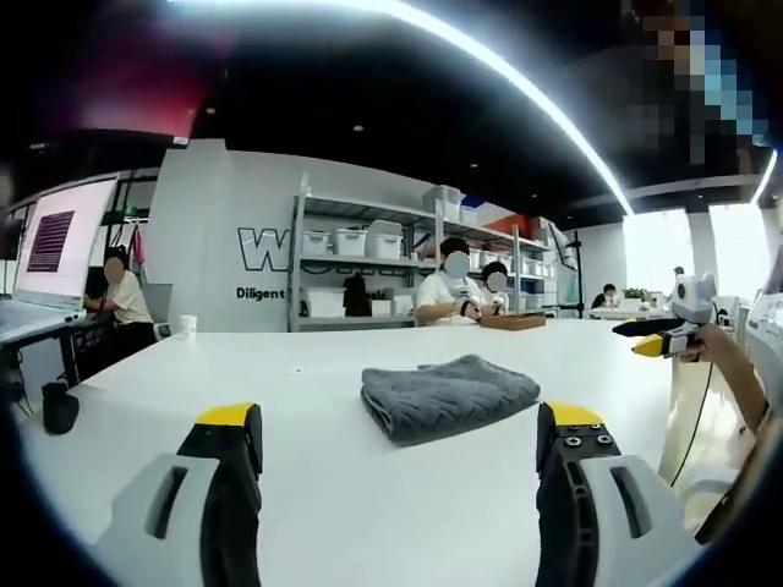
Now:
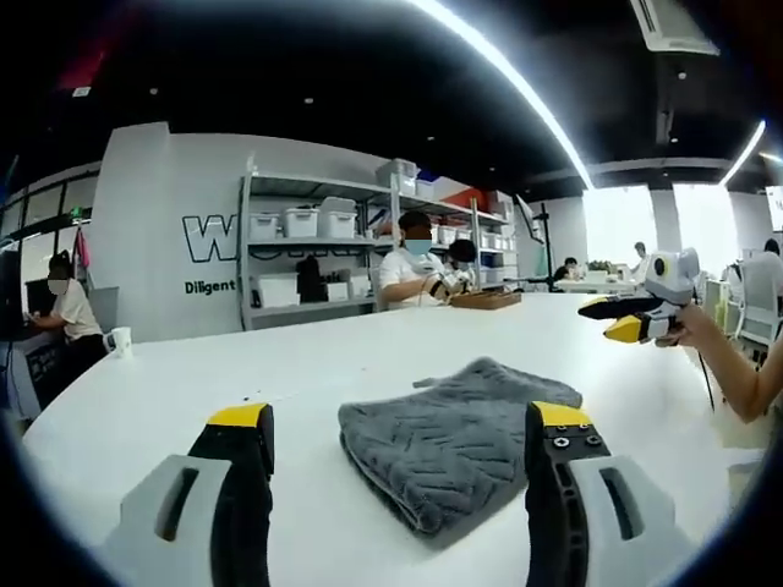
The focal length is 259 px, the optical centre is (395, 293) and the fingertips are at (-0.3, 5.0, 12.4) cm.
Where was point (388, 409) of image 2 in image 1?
[395, 374]
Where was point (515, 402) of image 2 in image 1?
[484, 382]
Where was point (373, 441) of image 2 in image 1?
[381, 386]
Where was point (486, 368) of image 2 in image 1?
[471, 361]
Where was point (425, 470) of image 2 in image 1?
[407, 402]
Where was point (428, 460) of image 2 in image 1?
[412, 398]
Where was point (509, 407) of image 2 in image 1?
[478, 384]
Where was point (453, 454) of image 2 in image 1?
[426, 396]
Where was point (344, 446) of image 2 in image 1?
[362, 394]
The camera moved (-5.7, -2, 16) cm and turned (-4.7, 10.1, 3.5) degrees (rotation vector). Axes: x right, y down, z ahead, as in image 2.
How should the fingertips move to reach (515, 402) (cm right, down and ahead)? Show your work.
In image 1: (484, 382)
Lens distortion: too large to triangulate
Depth by eye ≈ 25.2 cm
Right of the camera ≈ 13.5 cm
Down from the camera ≈ 12.4 cm
From the fingertips = (right, down, depth) − fingertips = (13.5, 12.4, 25.2) − (-0.3, 5.0, 12.4) = (13.8, 7.4, 12.8) cm
Between the fingers? no
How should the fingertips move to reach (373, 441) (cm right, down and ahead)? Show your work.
In image 1: (381, 386)
Lens distortion: too large to triangulate
Depth by eye ≈ 20.1 cm
Right of the camera ≈ -1.9 cm
Down from the camera ≈ 13.0 cm
From the fingertips = (right, down, depth) − fingertips = (-1.9, 13.0, 20.1) − (-0.3, 5.0, 12.4) = (-1.6, 8.0, 7.7) cm
Between the fingers? no
